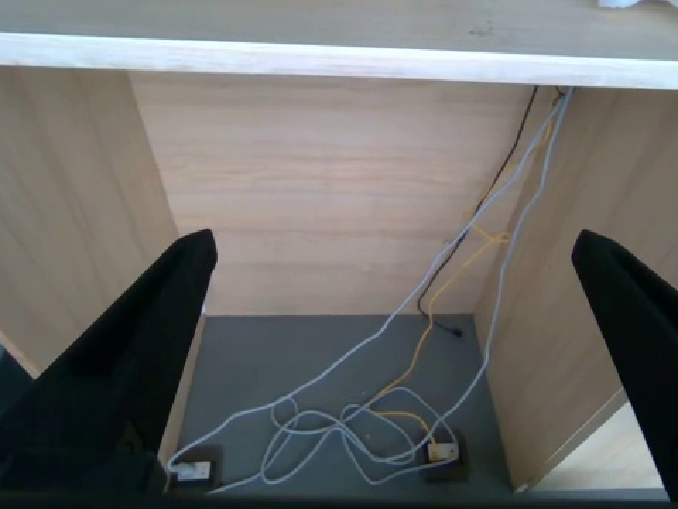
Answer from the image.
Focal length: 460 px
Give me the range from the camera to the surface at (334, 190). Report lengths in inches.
40.4 inches

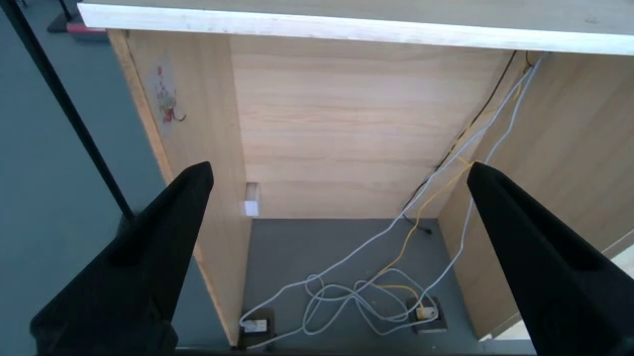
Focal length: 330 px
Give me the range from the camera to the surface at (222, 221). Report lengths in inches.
29.9 inches

